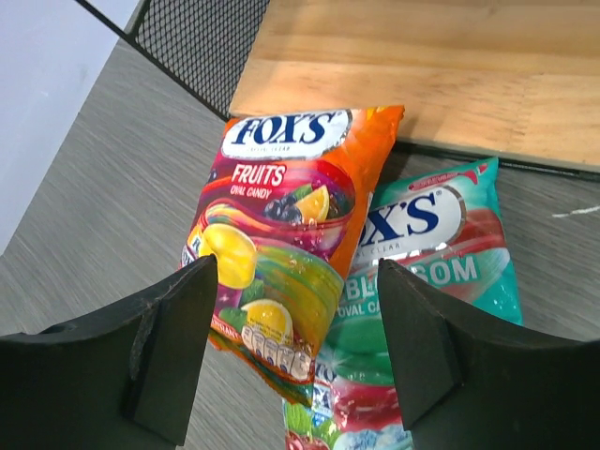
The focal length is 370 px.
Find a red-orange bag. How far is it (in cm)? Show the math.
Location: (282, 226)
Edges: (237, 355), (315, 112)
Apparent span = √((315 - 237)² + (355 - 112)²) = 255 px
Physical span ≈ 12.8 cm
Distance = focal length × physical span / apparent span = 370 × 12.8 / 255 = 18.6 cm
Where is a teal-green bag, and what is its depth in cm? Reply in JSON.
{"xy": [422, 263], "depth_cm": 16.1}
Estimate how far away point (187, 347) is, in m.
0.115
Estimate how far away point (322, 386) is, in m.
0.175
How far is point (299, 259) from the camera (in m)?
0.163
